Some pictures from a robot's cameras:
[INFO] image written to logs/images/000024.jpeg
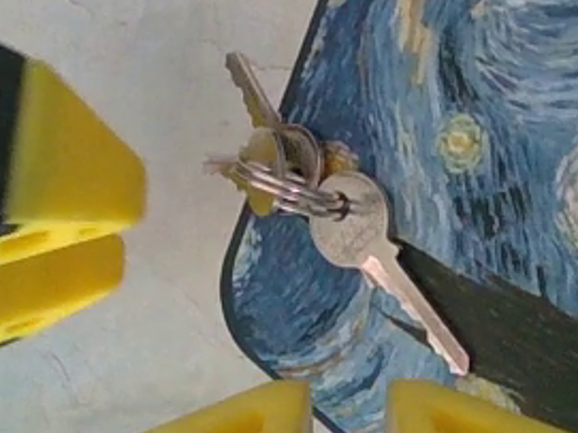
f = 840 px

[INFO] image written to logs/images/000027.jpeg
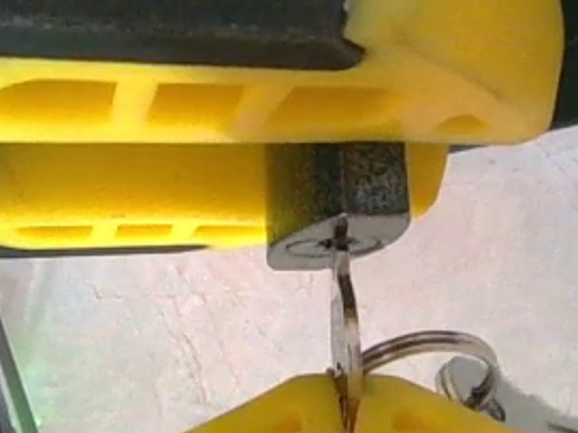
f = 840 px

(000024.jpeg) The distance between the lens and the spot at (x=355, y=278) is 147mm.
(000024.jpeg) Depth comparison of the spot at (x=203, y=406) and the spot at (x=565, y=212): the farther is the spot at (x=203, y=406).
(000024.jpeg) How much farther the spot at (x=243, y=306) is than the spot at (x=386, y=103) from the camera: 24mm.
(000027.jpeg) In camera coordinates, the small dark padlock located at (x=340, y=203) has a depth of 86mm.
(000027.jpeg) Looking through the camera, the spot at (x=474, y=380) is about 233mm away.
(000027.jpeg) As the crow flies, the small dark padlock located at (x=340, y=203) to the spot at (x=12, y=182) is 42mm.
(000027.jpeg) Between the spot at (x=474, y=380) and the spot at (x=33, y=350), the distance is 211mm.
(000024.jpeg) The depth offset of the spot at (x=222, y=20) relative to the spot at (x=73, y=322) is -56mm.
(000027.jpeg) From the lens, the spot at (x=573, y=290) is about 222mm away.
